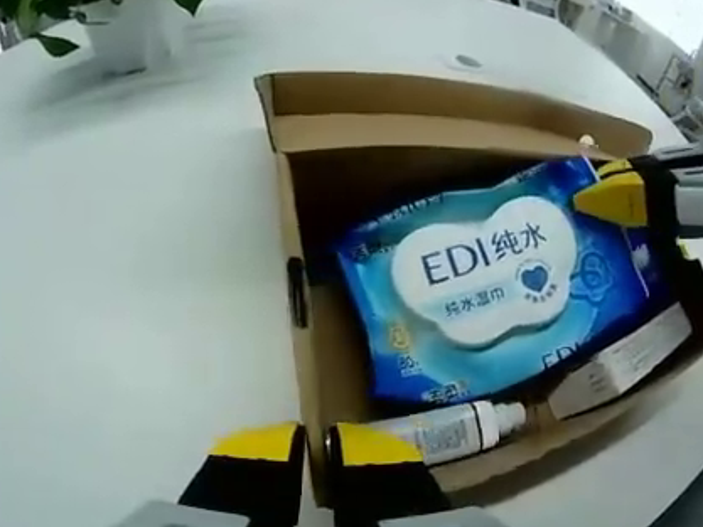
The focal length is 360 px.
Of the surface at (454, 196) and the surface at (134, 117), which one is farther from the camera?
surface at (134, 117)

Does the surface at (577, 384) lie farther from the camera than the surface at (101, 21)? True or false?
false

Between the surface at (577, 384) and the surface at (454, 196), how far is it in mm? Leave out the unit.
135

